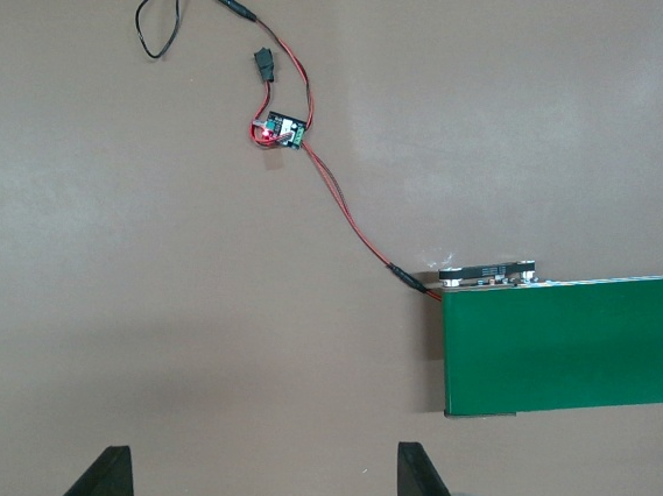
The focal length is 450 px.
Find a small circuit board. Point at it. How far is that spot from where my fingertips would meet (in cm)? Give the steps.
Where the fingertips would meet: at (267, 455), depth ~ 16.4 cm
Small circuit board: at (281, 125), depth ~ 55.9 cm
Forward = object depth - fingertip depth = 55.9 - 16.4 = 39.5 cm
Right of the fingertips ~ -0.8 cm
Down from the fingertips ~ -26.0 cm
Straight-line distance = sqrt(forward**2 + right**2 + down**2) = sqrt(39.5**2 + (-0.8)**2 + (-26.0)**2) = 47.3 cm
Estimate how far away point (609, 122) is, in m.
0.556
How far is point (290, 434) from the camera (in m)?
0.616
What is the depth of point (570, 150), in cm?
56.1
